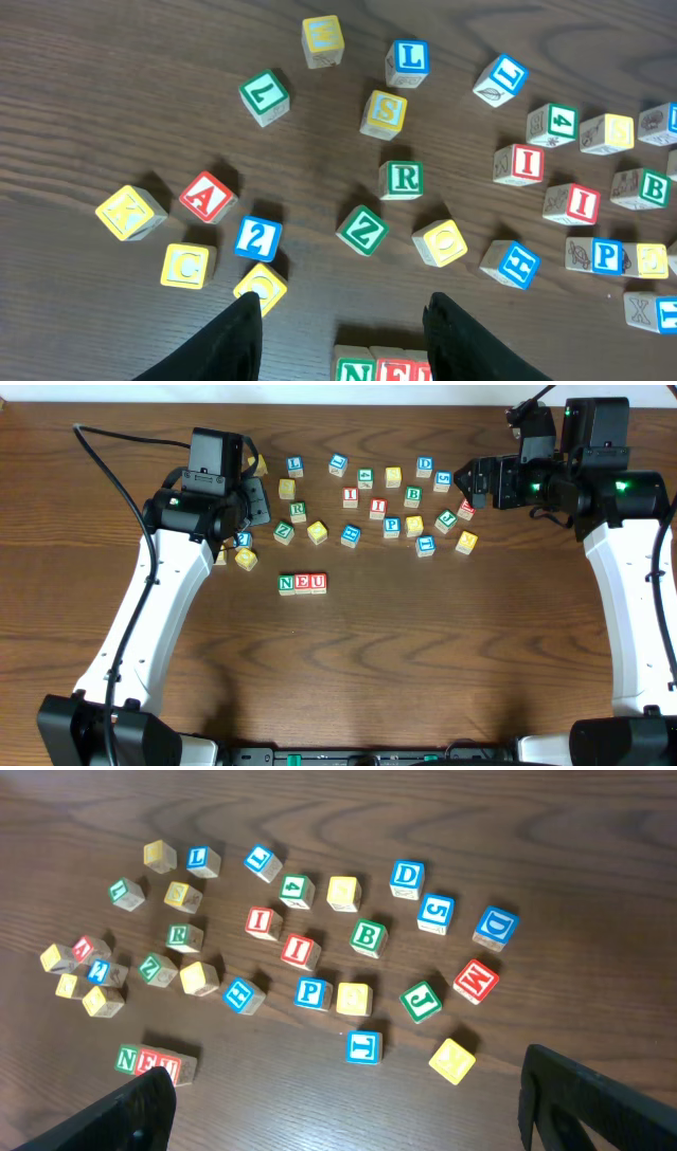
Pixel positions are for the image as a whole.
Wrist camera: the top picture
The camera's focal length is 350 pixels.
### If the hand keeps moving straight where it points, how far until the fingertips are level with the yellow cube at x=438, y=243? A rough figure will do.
About 16 centimeters

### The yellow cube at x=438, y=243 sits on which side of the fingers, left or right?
Right

